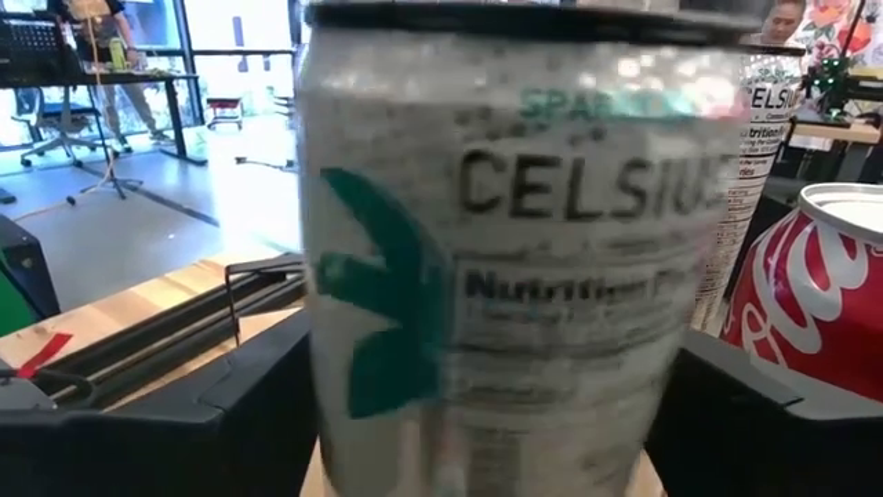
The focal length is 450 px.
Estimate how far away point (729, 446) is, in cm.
6.7
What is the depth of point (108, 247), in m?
2.470
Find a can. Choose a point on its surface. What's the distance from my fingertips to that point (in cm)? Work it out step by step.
Where the fingertips would meet: pixel (482, 320), depth ≈ 10.9 cm
Can: pixel (504, 249), depth ≈ 5.4 cm
Ahead = object depth - fingertip depth = 5.4 - 10.9 = -5.5 cm
Right of the fingertips ≈ -0.3 cm
Down from the fingertips ≈ -1.8 cm
Total distance = √(ahead² + right² + down²) = √((-5.5)² + (-0.3)² + (-1.8)²) = 5.8 cm
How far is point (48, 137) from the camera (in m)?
3.466
